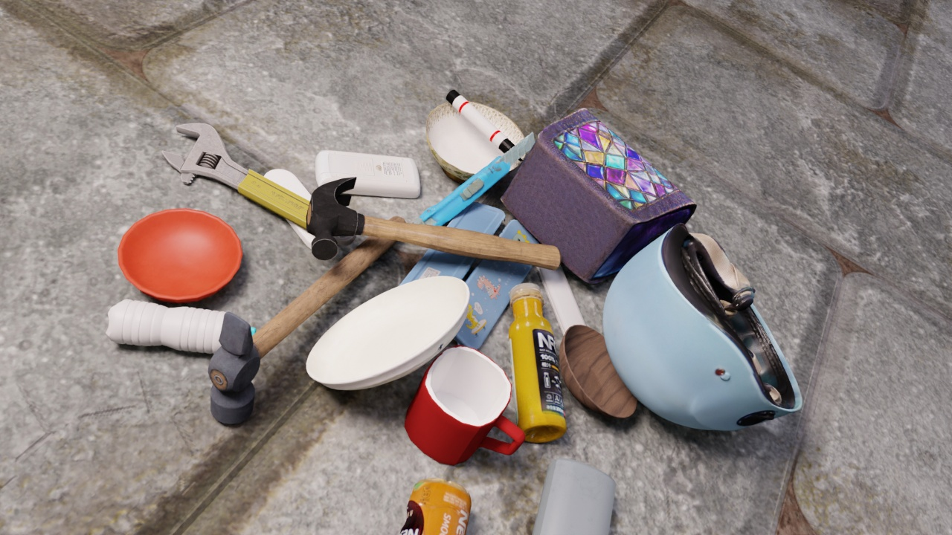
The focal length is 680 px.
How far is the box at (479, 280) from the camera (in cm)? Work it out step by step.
Opposite edges: (535, 241), (455, 338)
Actual size ≈ 15.6 cm
Apparent size = √((535 - 455)² + (338 - 241)²) = 126 px
Distance from the camera = focal length × actual size / apparent size = 680 × 15.6 / 126 = 84.2 cm
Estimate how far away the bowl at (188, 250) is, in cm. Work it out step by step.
Opposite edges: (117, 255), (243, 255)
Actual size ≈ 13.6 cm
Apparent size = 243 - 117 = 126 px
Distance from the camera = focal length × actual size / apparent size = 680 × 13.6 / 126 = 73.4 cm
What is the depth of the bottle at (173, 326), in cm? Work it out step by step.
Opposite edges: (107, 319), (221, 332)
Actual size ≈ 11.6 cm
Apparent size = √((221 - 107)² + (332 - 319)²) = 115 px
Distance from the camera = focal length × actual size / apparent size = 680 × 11.6 / 115 = 68.6 cm
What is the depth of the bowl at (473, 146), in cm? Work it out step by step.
Opposite edges: (443, 171), (511, 119)
Actual size ≈ 11.9 cm
Apparent size = √((511 - 443)² + (171 - 119)²) = 86 px
Distance from the camera = focal length × actual size / apparent size = 680 × 11.9 / 86 = 94.1 cm
